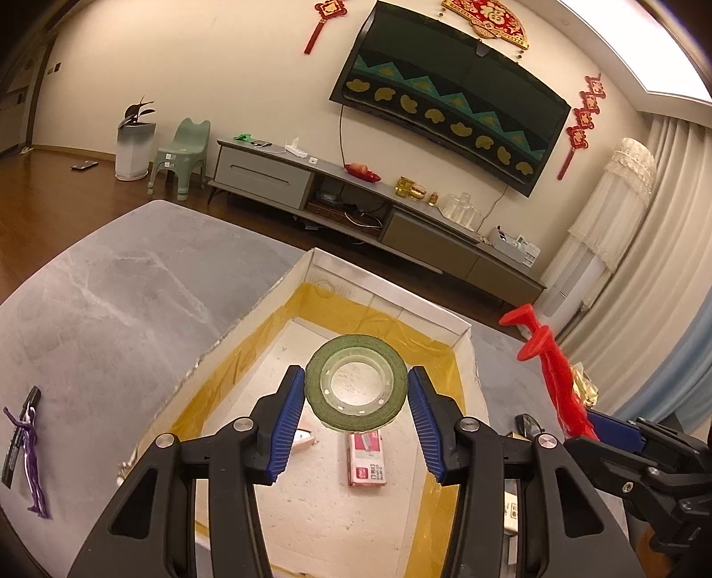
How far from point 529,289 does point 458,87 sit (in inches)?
53.88

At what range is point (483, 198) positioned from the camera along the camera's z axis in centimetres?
163.7

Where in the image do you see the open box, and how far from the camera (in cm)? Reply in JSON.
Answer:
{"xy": [249, 338], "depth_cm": 22.9}

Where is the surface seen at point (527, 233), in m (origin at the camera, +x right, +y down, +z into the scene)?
(1.289, -0.515, 1.718)

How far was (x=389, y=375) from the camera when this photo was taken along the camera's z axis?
124 mm

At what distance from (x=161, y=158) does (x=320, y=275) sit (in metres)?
1.763

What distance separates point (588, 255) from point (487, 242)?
76.0cm

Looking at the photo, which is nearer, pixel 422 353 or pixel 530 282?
pixel 422 353

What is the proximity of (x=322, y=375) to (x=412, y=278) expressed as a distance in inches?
64.50

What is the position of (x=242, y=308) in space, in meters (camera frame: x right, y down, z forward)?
(-0.164, 0.010, 0.374)

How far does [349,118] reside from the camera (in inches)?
56.86

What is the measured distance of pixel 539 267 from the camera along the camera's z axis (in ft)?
6.039

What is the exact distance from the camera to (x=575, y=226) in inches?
55.21

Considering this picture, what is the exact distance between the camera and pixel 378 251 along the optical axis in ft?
5.963

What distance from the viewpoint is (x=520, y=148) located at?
1.307 m

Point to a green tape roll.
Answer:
(356, 383)

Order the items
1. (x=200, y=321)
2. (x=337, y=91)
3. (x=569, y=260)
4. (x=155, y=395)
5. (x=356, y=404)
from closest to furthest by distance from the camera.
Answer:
1. (x=356, y=404)
2. (x=155, y=395)
3. (x=200, y=321)
4. (x=337, y=91)
5. (x=569, y=260)

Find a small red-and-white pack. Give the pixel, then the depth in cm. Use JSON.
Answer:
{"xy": [367, 458], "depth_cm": 25.0}

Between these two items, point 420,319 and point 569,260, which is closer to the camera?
point 420,319

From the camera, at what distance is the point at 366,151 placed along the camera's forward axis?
156.4 cm
